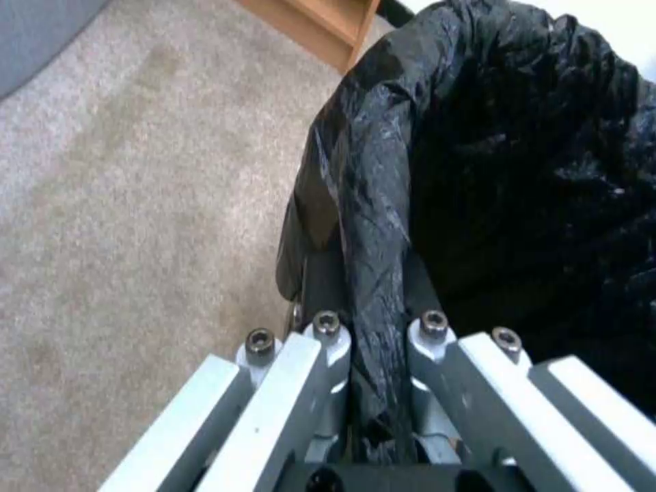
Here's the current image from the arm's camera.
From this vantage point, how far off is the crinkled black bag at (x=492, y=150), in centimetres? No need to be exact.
18
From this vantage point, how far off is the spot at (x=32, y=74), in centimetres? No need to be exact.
41
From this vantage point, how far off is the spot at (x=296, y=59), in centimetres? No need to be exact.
67
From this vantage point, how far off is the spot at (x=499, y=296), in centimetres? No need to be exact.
22
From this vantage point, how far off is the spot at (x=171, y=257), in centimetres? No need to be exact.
39
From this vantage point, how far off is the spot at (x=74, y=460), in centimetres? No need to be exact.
28
